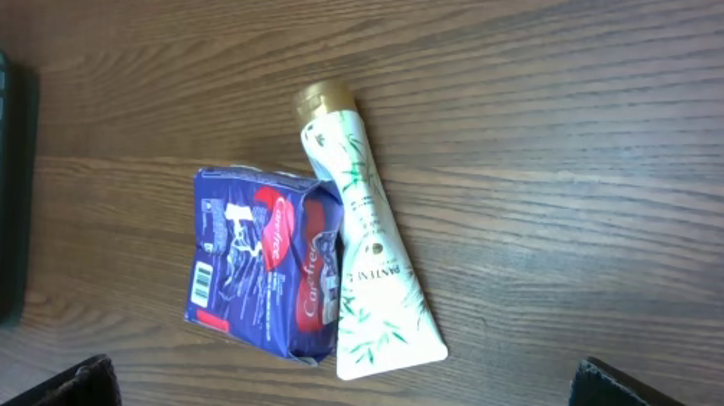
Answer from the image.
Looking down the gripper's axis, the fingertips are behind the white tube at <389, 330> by 18 cm.
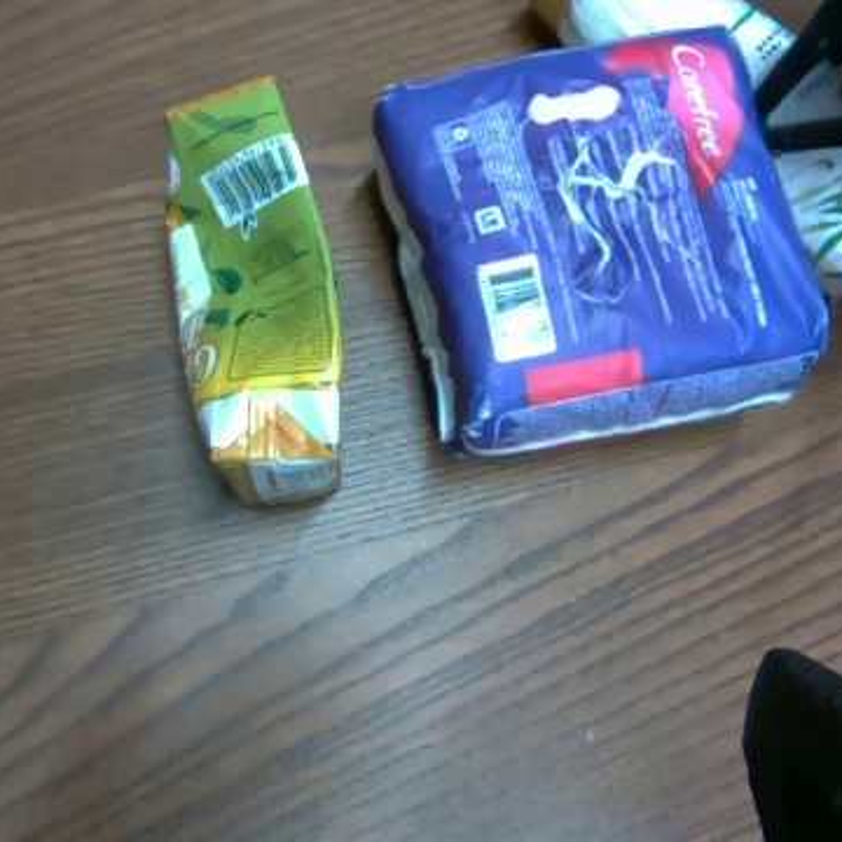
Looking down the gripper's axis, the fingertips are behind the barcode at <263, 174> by 18 cm.
